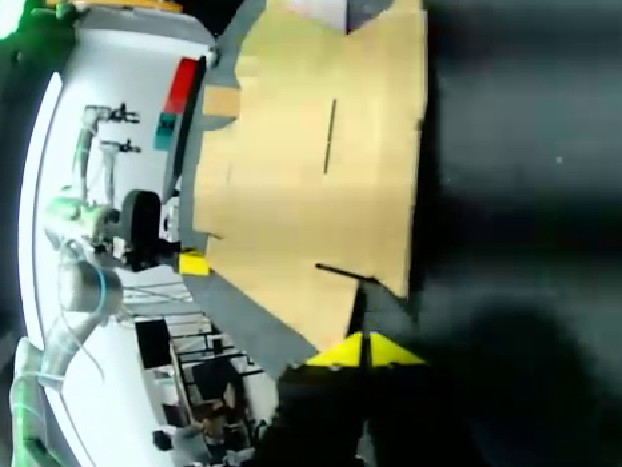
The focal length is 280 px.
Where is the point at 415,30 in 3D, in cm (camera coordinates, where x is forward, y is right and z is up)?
(9.5, 4.3, 9.3)

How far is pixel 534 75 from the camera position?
58 mm

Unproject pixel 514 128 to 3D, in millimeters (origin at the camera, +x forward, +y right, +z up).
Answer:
(67, 63, 34)

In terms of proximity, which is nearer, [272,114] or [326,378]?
[326,378]

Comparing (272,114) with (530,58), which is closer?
(530,58)

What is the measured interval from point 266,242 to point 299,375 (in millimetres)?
136

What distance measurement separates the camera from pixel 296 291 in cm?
16.4

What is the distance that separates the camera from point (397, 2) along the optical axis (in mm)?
105

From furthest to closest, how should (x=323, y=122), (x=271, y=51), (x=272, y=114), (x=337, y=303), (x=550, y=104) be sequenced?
(x=271, y=51) → (x=272, y=114) → (x=323, y=122) → (x=337, y=303) → (x=550, y=104)

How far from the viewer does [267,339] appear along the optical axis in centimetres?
21.0

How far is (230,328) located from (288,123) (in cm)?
22.8

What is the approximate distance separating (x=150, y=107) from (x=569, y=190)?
3495 millimetres

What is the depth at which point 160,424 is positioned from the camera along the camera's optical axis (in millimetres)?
2541

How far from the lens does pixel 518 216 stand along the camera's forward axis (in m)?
0.067

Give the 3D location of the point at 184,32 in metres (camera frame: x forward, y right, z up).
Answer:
(2.512, -1.682, 2.377)

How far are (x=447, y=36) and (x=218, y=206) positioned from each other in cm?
30.0

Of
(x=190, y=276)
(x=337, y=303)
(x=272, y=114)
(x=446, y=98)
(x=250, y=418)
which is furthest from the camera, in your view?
(x=250, y=418)

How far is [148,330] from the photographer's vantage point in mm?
1701

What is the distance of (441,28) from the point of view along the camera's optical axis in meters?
0.088

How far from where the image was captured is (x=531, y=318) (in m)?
0.061

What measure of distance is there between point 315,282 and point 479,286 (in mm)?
88

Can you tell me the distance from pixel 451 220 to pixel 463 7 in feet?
0.313
